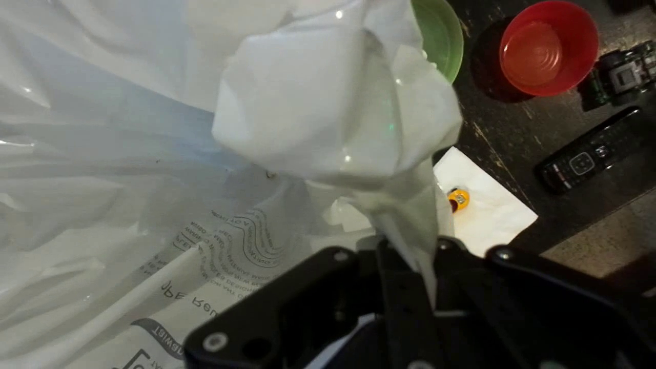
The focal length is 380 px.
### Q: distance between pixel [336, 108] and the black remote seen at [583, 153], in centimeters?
55.3

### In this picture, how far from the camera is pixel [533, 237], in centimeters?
58.1

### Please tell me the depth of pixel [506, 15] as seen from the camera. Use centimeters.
53.4

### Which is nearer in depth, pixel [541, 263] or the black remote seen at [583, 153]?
pixel [541, 263]

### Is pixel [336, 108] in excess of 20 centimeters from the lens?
no

